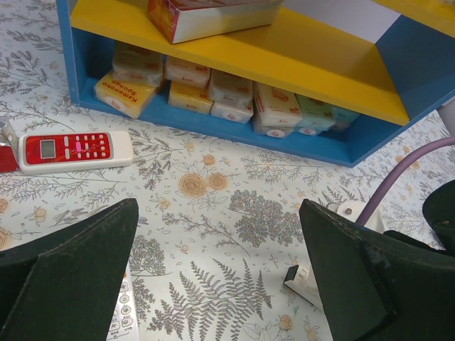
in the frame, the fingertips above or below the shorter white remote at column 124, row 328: above
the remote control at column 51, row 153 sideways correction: 21.2 centimeters left
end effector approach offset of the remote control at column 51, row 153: 15.6 centimeters
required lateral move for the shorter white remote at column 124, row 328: left
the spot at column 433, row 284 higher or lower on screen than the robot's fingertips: lower
